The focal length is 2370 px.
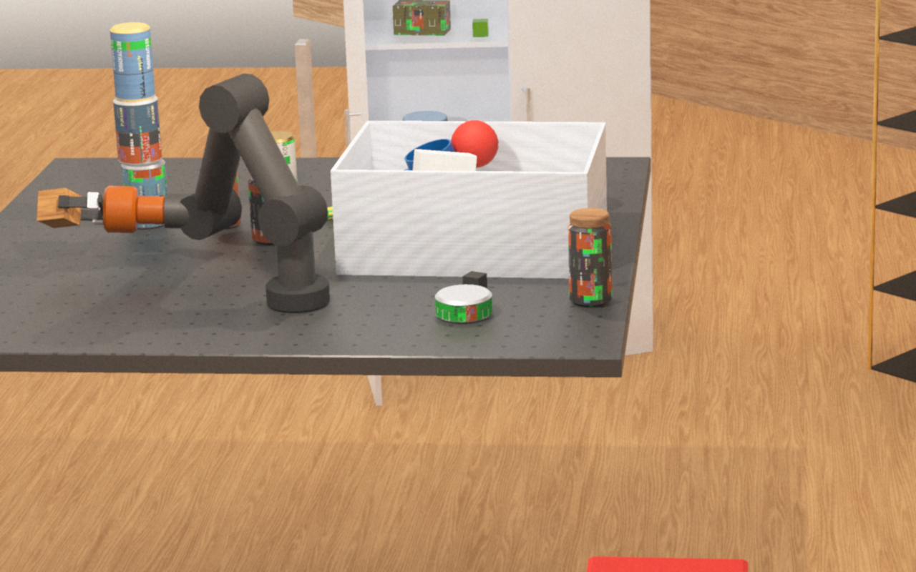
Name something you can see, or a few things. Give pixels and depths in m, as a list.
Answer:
- block (53, 211): 3.777 m

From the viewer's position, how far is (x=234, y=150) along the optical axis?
3626 mm

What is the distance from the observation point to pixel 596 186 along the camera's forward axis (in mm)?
3773

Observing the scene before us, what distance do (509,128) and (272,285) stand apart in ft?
1.842

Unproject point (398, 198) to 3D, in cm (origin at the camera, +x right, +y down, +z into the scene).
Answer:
(-9.3, -13.6, 368.3)

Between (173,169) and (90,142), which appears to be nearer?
(173,169)

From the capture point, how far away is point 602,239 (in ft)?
11.530

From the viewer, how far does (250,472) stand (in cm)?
506.5

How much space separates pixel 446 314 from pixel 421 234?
9.24 inches

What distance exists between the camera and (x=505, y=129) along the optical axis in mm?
3928

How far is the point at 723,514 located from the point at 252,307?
151.1 centimetres

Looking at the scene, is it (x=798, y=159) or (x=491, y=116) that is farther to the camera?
(x=798, y=159)

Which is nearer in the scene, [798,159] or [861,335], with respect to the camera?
[861,335]

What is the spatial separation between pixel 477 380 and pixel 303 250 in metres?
2.015

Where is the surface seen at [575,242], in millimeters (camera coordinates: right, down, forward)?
(175, -65, 3520)

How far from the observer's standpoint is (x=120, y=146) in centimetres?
397.1

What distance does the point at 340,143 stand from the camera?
24.812 feet

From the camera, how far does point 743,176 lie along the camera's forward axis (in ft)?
23.150
